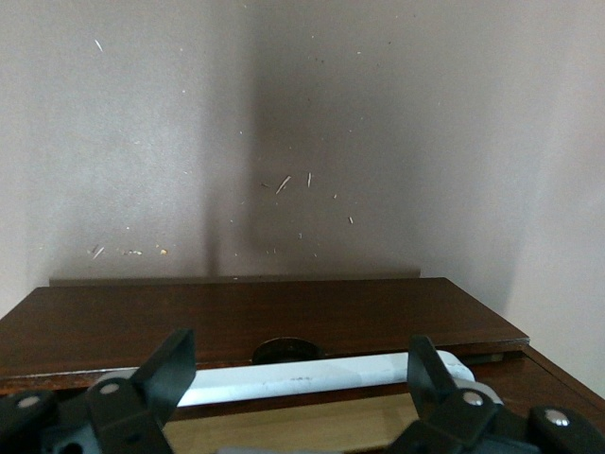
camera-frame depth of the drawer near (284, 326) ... 8.9 inches.
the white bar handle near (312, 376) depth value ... 6.3 inches.
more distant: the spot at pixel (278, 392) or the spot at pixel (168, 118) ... The spot at pixel (168, 118).
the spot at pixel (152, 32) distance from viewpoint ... 9.3 inches.
